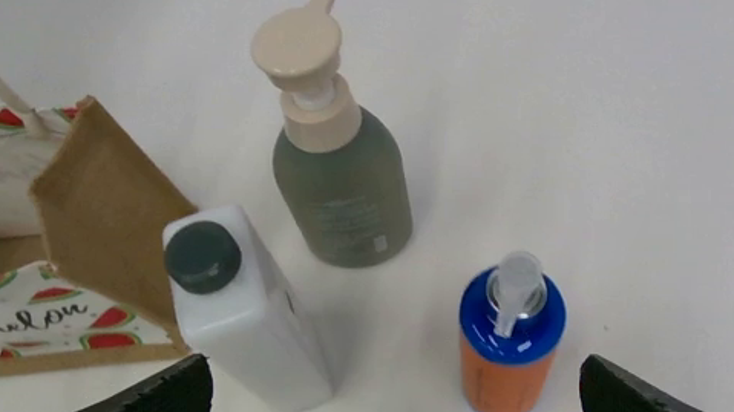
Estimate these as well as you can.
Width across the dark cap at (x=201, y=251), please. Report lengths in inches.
1.4in.
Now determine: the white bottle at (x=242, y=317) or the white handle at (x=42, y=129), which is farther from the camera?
The white handle.
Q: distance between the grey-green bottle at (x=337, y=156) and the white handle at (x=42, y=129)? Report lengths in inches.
8.1in.
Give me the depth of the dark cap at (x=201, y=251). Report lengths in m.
0.291m.
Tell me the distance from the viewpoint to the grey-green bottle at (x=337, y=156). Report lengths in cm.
36.7cm.
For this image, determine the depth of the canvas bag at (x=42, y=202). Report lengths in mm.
352mm.
